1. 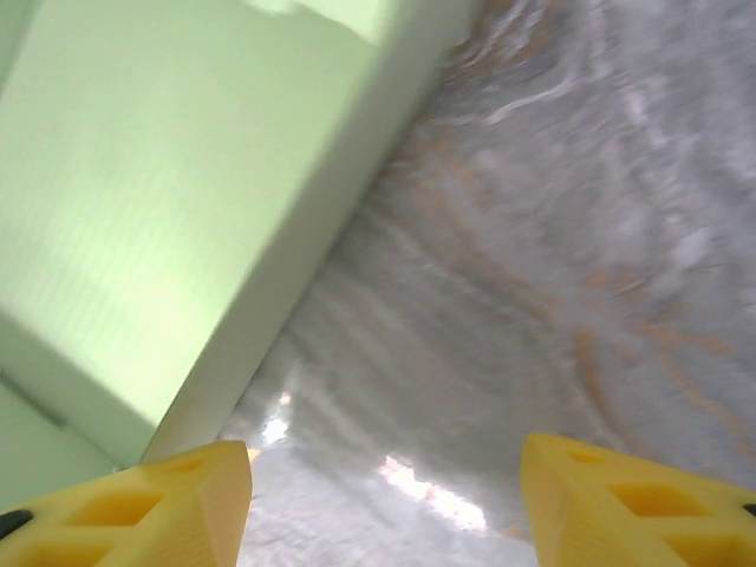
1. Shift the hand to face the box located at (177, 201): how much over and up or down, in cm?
5.2 centimeters left and 4.1 centimeters up
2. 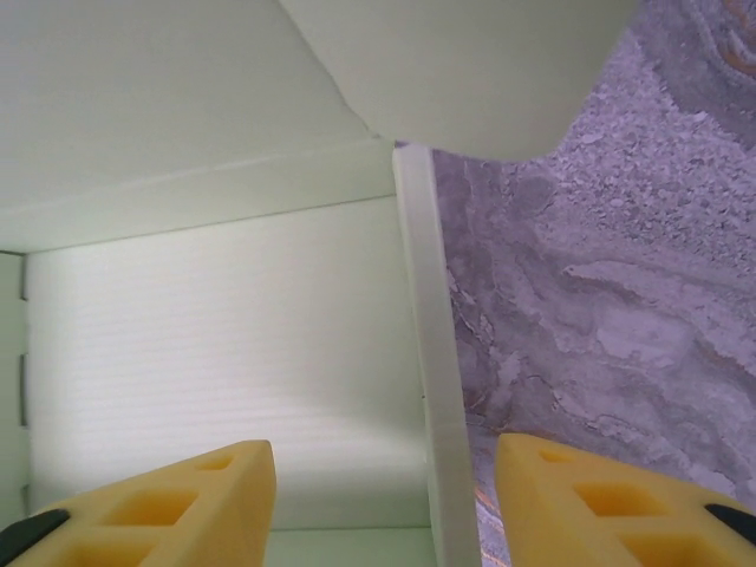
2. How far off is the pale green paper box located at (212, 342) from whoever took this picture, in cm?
Roughly 15.3 centimeters
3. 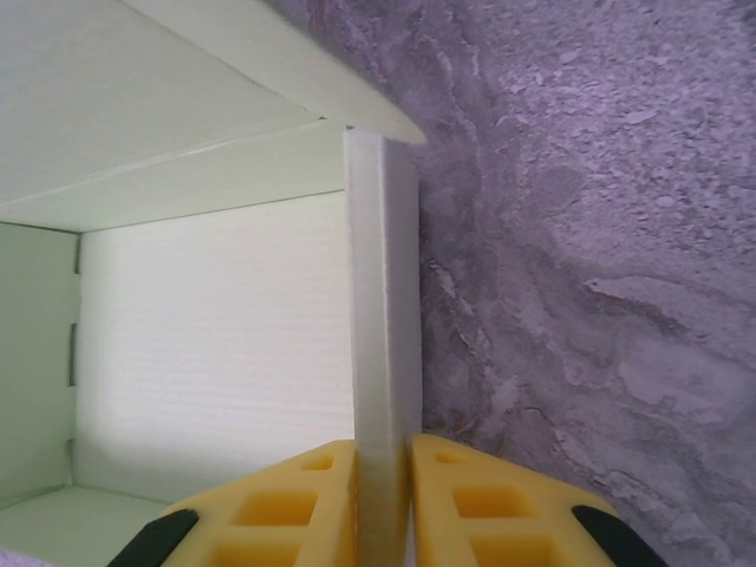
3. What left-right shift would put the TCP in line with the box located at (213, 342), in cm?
5.5 centimeters left
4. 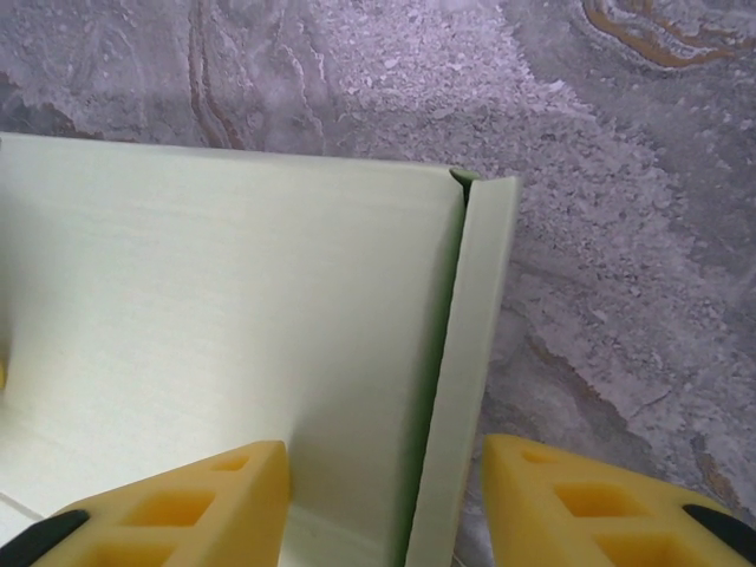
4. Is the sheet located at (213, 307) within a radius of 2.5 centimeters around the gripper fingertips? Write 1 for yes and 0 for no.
0
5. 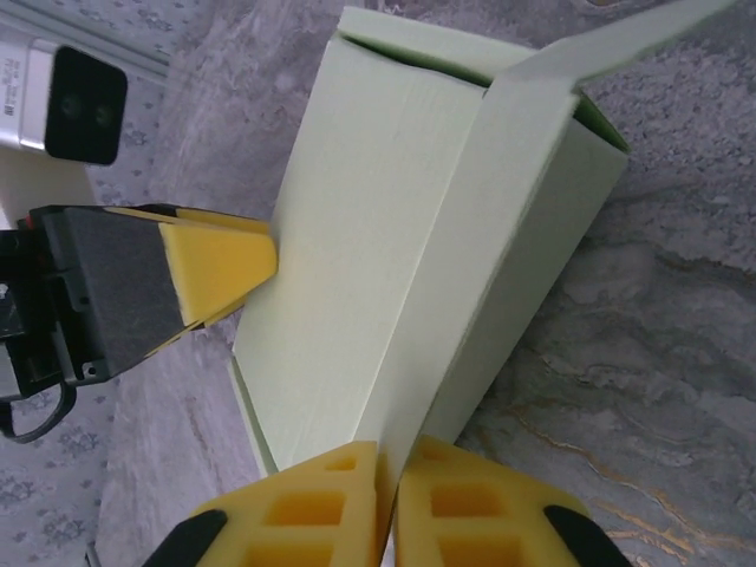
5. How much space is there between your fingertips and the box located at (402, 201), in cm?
Roughly 5.7 centimeters
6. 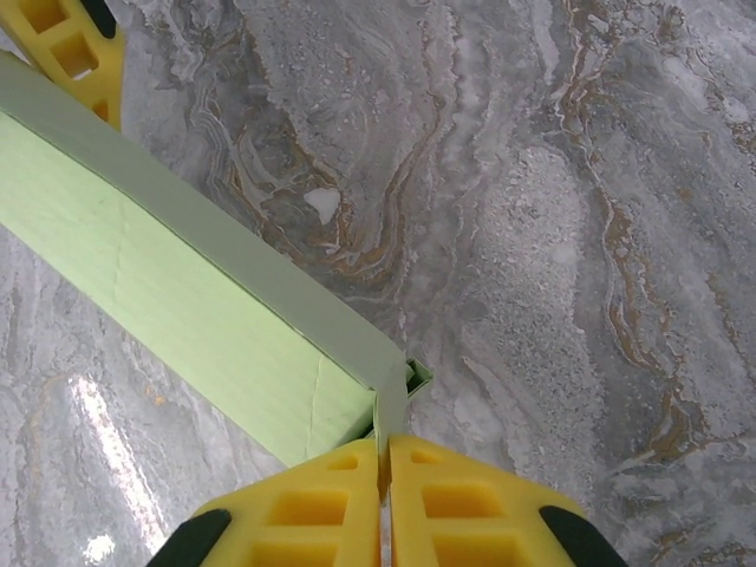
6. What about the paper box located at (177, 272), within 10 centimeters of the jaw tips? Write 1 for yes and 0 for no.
1
